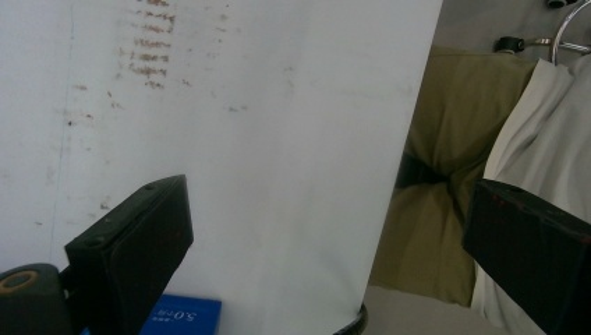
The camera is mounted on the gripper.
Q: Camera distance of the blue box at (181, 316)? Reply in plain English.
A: The z-distance from the camera to the blue box at (181, 316) is 26.6cm.
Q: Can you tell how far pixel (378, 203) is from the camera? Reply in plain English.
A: Relative to the camera, pixel (378, 203) sits at a depth of 29.0cm.
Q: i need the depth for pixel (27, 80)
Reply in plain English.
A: Pixel (27, 80) is at a depth of 24.2cm.
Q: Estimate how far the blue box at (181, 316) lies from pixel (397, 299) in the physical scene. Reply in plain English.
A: The estimated distance from the blue box at (181, 316) to pixel (397, 299) is 97.0cm.
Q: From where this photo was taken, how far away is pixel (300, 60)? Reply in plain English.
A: In camera coordinates, pixel (300, 60) has a depth of 26.5cm.
